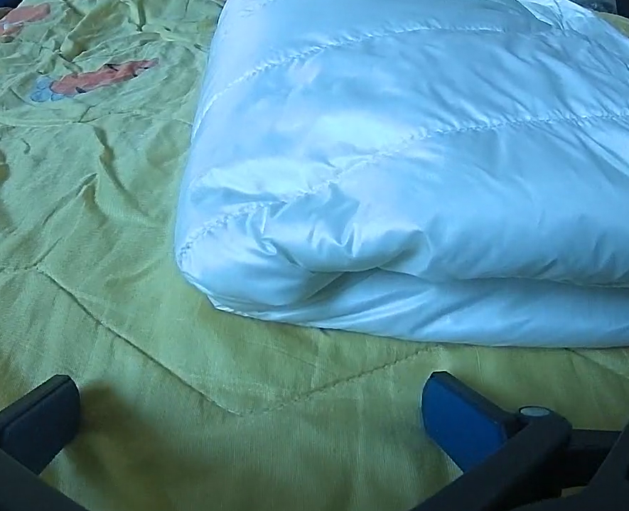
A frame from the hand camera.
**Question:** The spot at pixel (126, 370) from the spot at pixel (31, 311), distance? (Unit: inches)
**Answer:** 1.8 in

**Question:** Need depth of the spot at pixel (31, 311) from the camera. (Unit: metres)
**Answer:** 0.166 m

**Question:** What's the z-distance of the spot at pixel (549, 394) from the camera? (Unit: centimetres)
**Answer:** 16.2 cm

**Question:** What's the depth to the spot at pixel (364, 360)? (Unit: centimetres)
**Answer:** 16.7 cm

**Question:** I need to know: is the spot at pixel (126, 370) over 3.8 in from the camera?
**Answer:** Yes

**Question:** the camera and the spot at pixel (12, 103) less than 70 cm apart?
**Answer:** Yes

